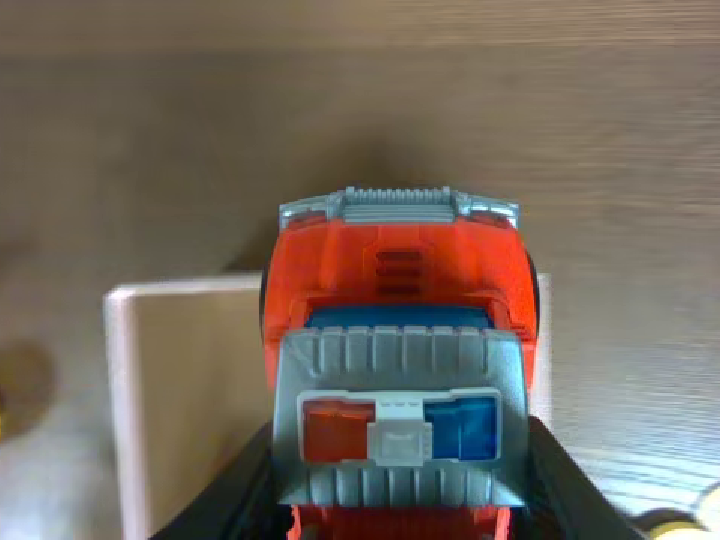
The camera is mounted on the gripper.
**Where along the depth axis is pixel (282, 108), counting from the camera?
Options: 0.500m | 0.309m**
0.309m

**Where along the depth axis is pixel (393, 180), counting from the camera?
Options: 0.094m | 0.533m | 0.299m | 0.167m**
0.299m

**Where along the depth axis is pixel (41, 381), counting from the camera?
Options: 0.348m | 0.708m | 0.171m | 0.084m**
0.348m

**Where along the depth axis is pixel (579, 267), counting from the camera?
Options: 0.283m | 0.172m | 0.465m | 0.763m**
0.283m

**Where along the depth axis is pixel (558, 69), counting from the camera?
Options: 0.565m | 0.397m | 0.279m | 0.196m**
0.279m

